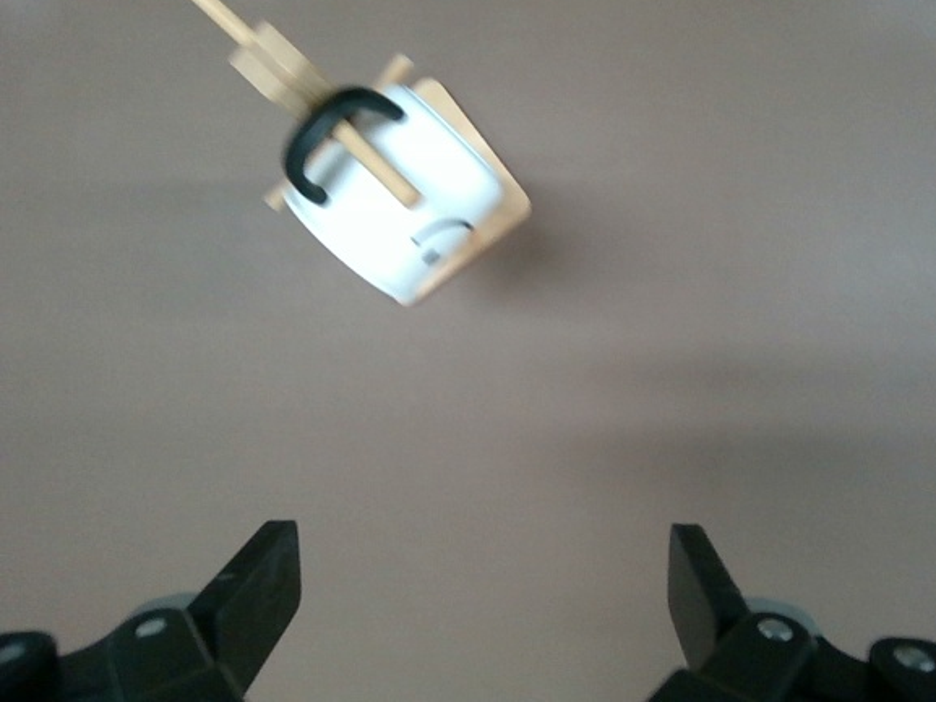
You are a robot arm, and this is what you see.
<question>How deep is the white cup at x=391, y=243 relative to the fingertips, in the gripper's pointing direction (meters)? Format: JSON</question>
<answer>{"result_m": 0.173}</answer>
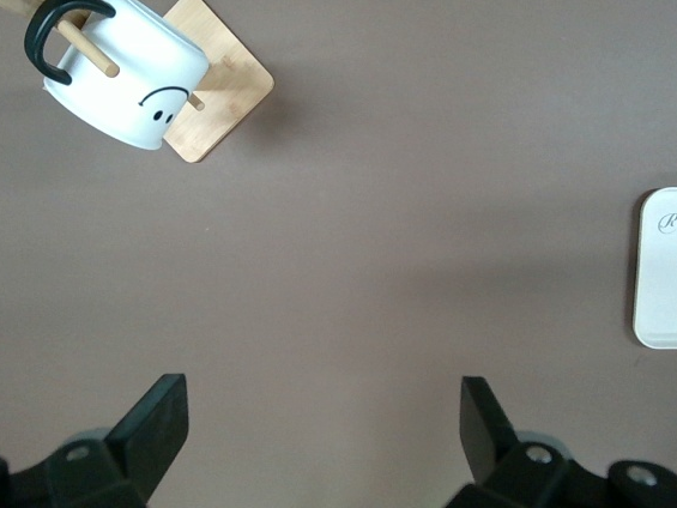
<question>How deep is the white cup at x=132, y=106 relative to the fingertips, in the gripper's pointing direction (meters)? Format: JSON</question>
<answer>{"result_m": 0.191}</answer>
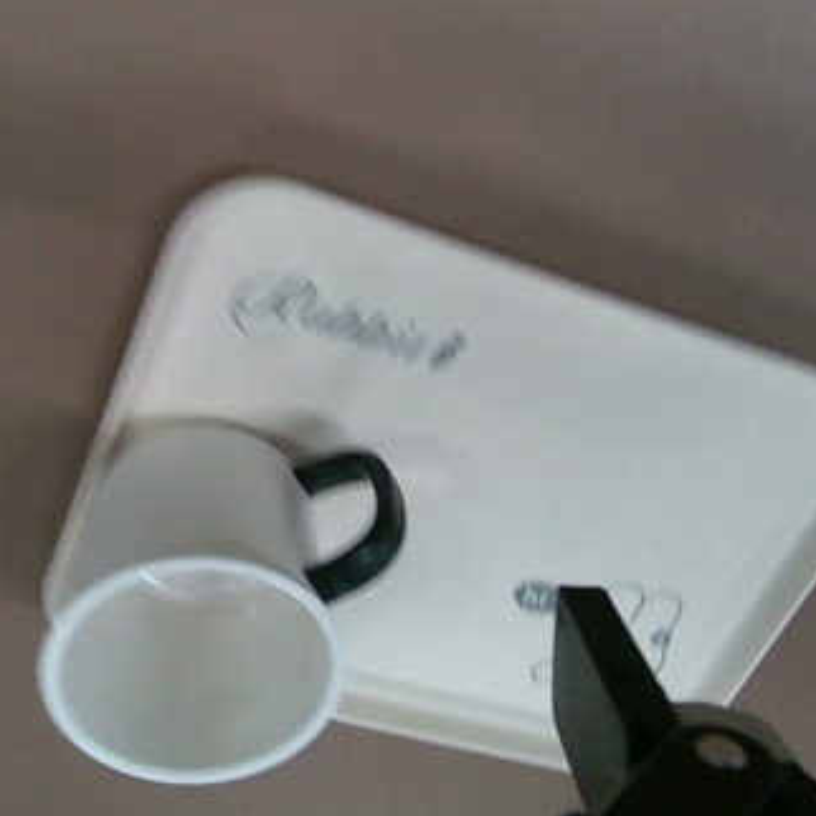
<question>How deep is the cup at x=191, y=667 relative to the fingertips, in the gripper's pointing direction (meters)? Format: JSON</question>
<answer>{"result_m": 0.186}</answer>
